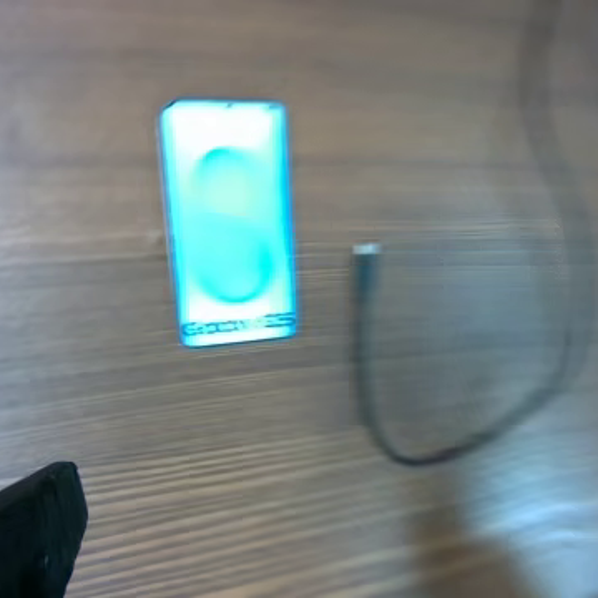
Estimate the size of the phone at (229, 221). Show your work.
True span: about 14.7 cm
Endpoints: (221, 100), (237, 341)
Apparent span = sqrt((237 - 221)^2 + (341 - 100)^2) = 242 px
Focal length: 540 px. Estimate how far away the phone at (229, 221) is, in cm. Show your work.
Distance = focal length * true span / apparent span = 540 * 14.7 / 242 = 32.8 cm
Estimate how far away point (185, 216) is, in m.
0.320
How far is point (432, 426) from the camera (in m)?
0.402
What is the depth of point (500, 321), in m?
0.416
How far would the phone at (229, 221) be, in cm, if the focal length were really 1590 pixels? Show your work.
Distance = focal length * true span / apparent span = 1590 * 14.7 / 242 = 96.6 cm
